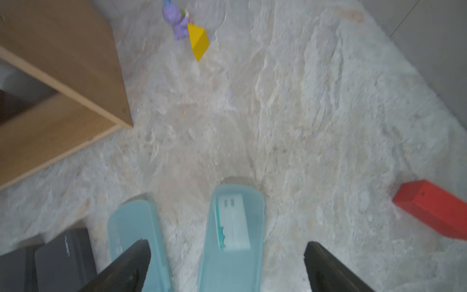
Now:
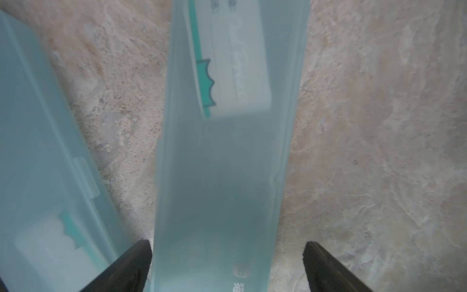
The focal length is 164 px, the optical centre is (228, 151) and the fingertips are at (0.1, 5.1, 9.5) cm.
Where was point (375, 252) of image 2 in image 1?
out of view
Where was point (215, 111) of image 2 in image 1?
[226, 249]
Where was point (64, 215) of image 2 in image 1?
out of view
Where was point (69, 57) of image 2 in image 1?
[166, 215]
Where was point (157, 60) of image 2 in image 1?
[201, 218]
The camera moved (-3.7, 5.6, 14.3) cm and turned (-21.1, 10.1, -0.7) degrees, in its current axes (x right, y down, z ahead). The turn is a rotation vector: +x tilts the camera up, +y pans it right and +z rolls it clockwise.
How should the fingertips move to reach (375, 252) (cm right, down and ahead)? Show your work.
Same point in image 1: out of view, so can't triangulate
Depth ≈ 12.1 cm
Right of the camera ≈ 11.0 cm
Down from the camera ≈ 7.0 cm
Offset = (right, down, depth) - fingertips = (11.0, 7.0, 12.1) - (0.1, 5.1, 9.5) = (10.9, 1.9, 2.6) cm
Between the fingers? no
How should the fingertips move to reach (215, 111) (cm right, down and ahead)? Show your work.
Same point in image 1: (226, 249)
Lens distortion: small, but non-square pixels can throw off triangulation
Depth ≈ 10.9 cm
Right of the camera ≈ -0.8 cm
Down from the camera ≈ -2.5 cm
Offset = (right, down, depth) - fingertips = (-0.8, -2.5, 10.9) - (0.1, 5.1, 9.5) = (-0.9, -7.6, 1.4) cm
Between the fingers? no
